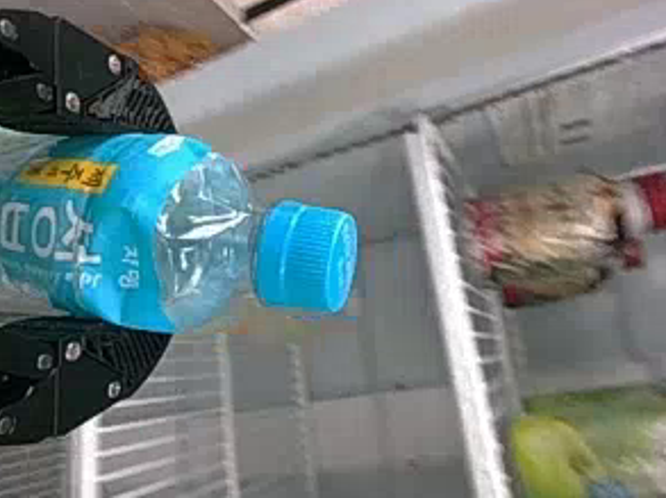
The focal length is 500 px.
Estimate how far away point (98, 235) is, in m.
0.133
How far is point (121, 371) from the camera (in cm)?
14.5
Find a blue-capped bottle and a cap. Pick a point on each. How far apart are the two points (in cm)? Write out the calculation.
Blue-capped bottle: pixel (107, 228), depth ~ 13.3 cm
Cap: pixel (292, 230), depth ~ 13.6 cm
Gap in the image plane ~ 4.9 cm
Depth gap = 13.6 - 13.3 = 0.3 cm
Straight-line distance = sqrt(gap in the image plane**2 + depth gap**2) = sqrt(4.9**2 + 0.3**2) = 4.9 cm
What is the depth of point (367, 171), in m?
0.425
